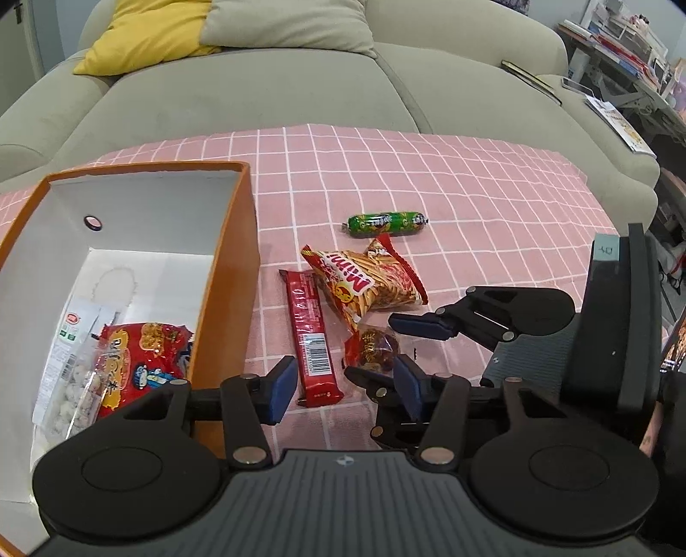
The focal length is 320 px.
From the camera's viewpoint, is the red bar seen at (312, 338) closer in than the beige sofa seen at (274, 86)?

Yes

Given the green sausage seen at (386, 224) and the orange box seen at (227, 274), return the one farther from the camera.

green sausage

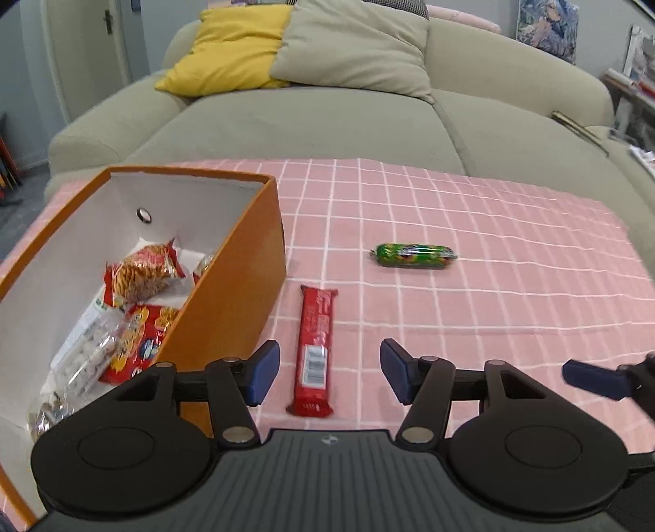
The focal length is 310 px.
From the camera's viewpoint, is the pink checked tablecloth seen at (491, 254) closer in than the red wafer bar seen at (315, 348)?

No

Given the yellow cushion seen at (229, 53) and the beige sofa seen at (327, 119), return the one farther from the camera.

yellow cushion

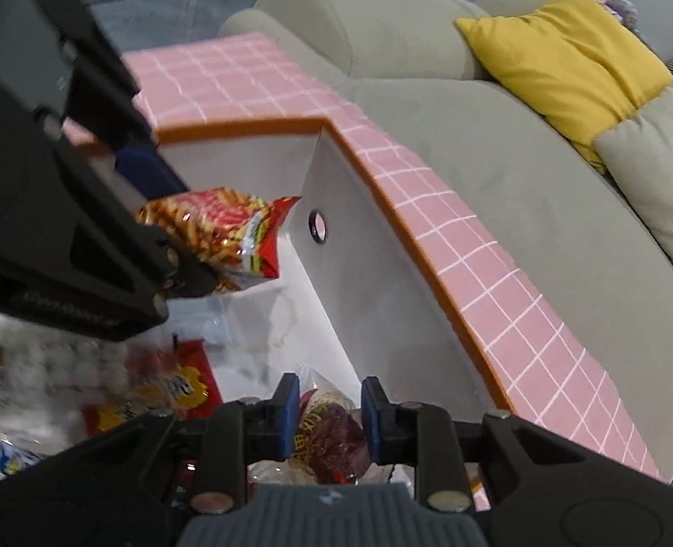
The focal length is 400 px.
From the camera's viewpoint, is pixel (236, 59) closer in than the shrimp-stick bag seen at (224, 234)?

No

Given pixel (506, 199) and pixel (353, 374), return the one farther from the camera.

pixel (506, 199)

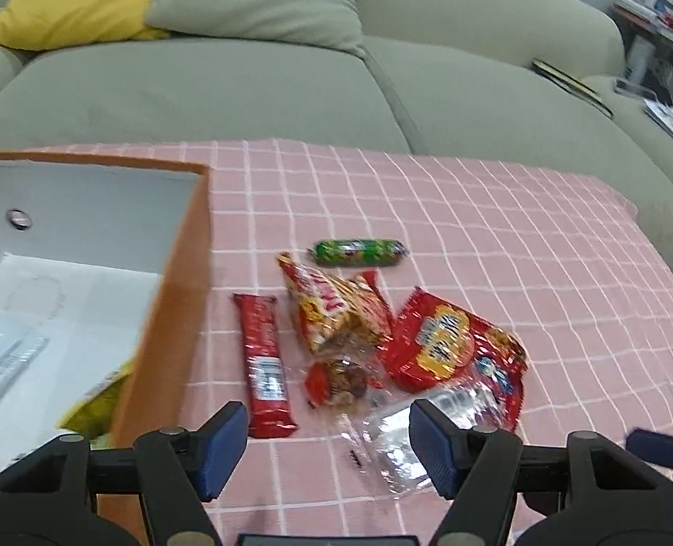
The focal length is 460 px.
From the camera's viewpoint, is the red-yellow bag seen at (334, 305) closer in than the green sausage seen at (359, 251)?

Yes

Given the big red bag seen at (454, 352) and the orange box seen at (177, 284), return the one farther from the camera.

big red bag

